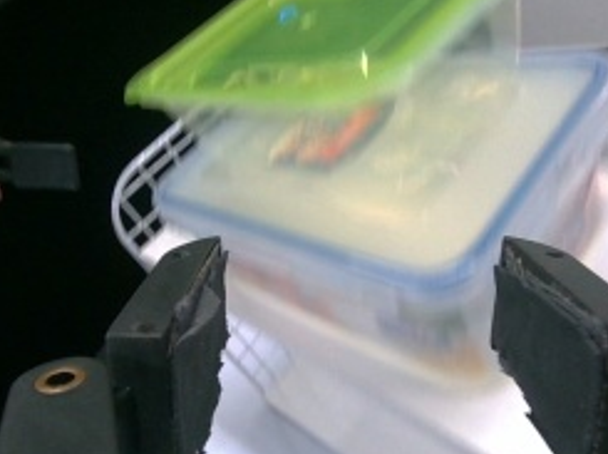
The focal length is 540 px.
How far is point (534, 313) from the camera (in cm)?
8.7
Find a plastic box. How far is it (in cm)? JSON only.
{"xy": [361, 234], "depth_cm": 18.3}
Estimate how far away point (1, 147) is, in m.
0.291
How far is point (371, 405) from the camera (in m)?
0.437
